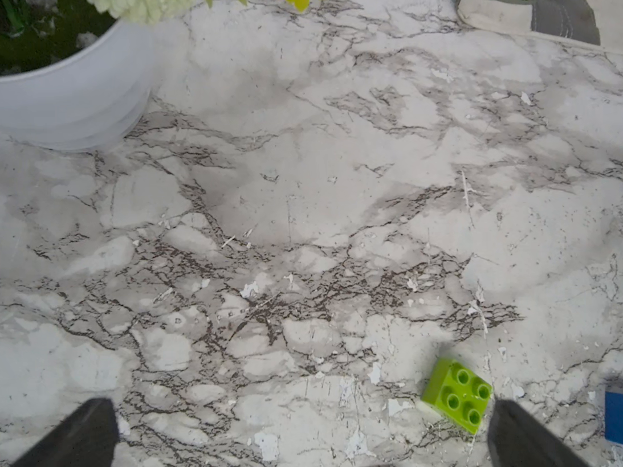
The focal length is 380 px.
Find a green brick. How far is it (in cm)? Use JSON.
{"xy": [456, 392], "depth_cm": 24.7}
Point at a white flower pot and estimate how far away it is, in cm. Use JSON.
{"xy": [68, 107], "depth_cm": 18.5}
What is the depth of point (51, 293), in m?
0.238
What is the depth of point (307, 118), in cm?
30.3
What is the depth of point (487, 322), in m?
0.284
